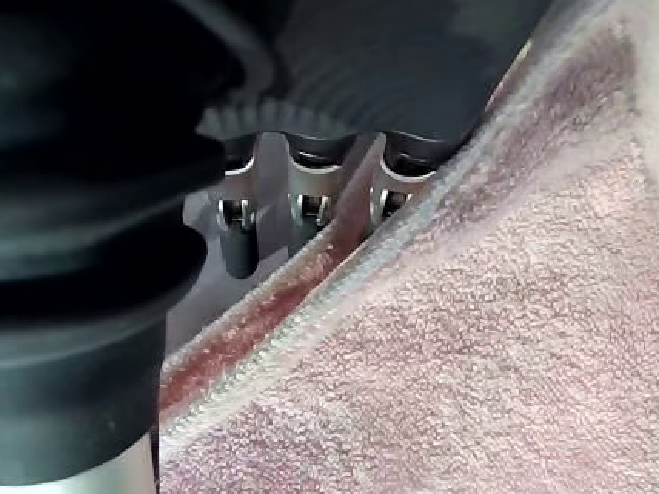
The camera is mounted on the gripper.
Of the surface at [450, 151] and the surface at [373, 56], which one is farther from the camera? The surface at [450, 151].
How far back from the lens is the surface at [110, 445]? ~2.4 inches.
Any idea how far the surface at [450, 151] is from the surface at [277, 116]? ~1.8 inches.
